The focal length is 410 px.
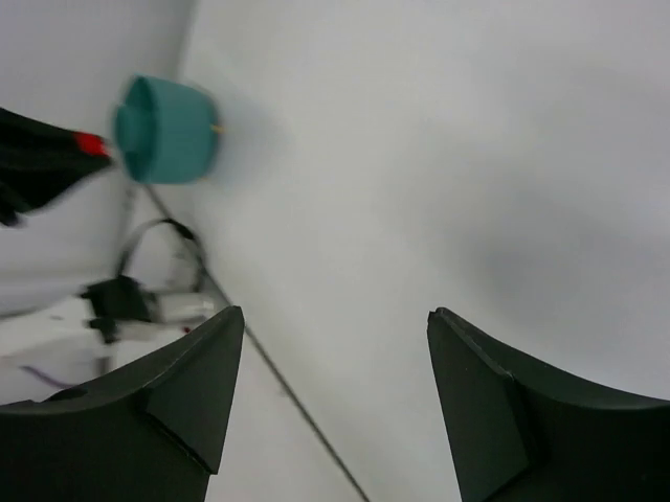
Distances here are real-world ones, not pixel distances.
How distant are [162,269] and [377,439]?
50.5 centimetres

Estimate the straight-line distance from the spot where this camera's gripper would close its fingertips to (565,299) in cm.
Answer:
22.9

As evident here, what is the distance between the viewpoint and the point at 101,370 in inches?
39.64

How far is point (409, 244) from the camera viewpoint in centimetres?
39.1

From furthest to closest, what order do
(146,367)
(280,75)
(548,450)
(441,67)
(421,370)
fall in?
(280,75)
(421,370)
(441,67)
(146,367)
(548,450)

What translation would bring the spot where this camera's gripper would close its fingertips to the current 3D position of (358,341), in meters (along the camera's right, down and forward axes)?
(0.020, 0.071, 0.296)

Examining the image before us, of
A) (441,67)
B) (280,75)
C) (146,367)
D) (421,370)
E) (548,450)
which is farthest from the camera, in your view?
(280,75)

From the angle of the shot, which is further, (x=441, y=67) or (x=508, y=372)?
(x=441, y=67)

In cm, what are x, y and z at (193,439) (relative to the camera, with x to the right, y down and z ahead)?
(-3.6, 4.4, 9.8)

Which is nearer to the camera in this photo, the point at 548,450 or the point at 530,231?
the point at 548,450

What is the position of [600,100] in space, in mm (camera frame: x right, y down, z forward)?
(177, -107, 279)

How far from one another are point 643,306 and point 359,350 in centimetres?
26.0

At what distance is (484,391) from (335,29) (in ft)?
1.425

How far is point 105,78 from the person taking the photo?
698 mm

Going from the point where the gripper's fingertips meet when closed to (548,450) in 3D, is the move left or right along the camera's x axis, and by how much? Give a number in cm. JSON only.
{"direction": "right", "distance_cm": 3.6}

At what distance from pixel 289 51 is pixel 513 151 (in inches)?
11.80

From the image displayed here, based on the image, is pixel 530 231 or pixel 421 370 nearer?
pixel 530 231

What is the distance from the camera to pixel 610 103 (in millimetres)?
275

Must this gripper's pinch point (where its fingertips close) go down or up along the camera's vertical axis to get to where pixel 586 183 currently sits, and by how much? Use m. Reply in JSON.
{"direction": "up", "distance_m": 0.073}

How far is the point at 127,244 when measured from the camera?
85.4 centimetres

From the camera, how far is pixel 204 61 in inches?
23.91

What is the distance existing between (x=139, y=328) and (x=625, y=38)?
59.8 cm

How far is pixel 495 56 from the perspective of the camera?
12.75 inches

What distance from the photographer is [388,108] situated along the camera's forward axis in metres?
0.395

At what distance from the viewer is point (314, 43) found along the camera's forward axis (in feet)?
1.487

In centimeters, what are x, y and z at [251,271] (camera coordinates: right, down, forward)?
(-12.5, 2.1, 56.6)

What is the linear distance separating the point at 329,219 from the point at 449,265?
0.153m
